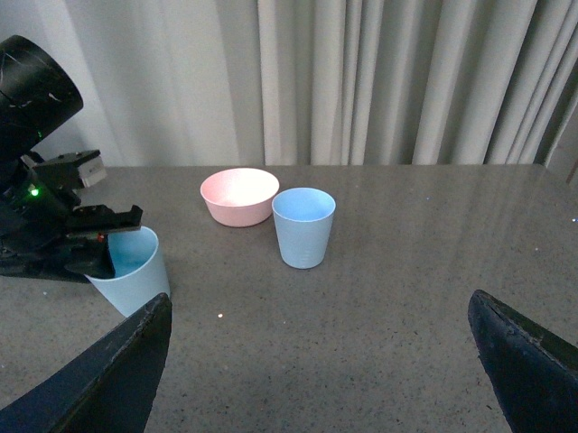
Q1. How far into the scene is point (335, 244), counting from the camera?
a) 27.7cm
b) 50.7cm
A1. b

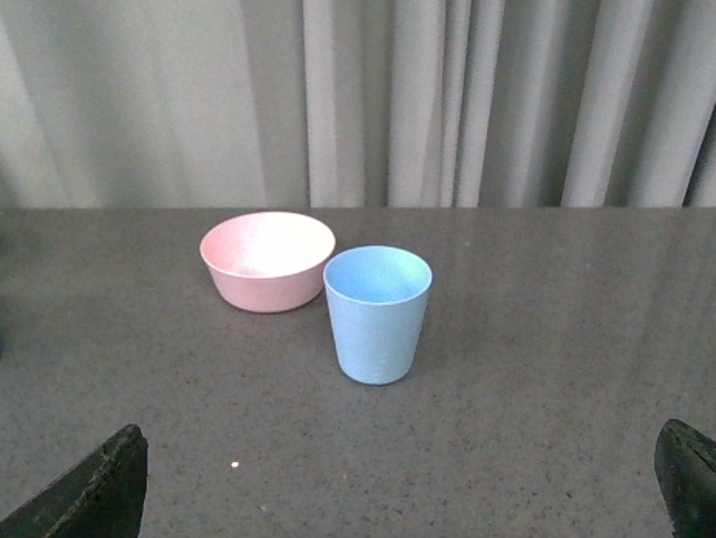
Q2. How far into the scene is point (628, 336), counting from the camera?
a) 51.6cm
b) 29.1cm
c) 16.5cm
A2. a

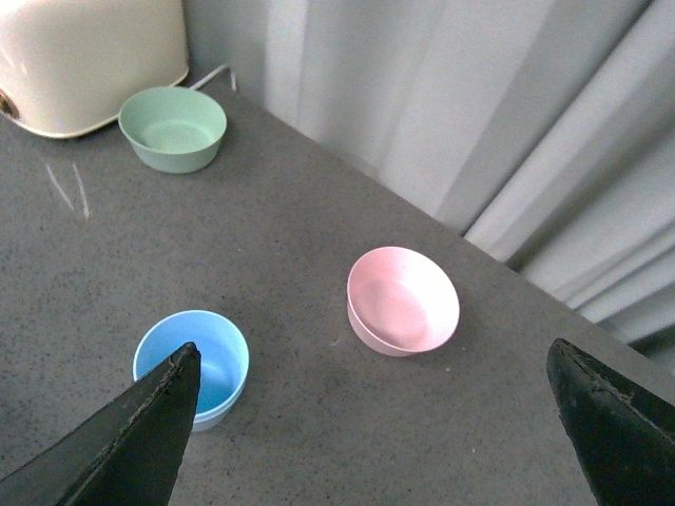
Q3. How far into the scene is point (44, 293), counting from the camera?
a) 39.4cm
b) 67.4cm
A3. a

